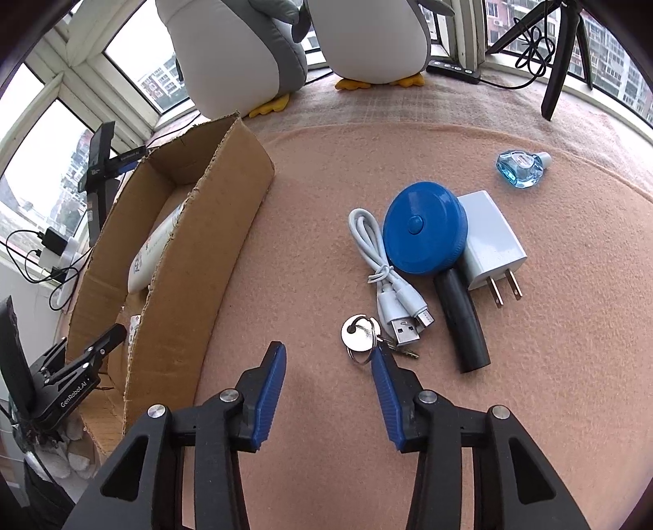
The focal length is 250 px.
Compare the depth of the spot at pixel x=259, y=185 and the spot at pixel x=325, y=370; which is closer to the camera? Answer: spot at pixel x=325, y=370
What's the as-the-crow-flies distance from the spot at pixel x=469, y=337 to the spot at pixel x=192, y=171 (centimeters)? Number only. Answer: 28.3
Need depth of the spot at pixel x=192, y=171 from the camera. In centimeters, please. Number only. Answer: 22.3
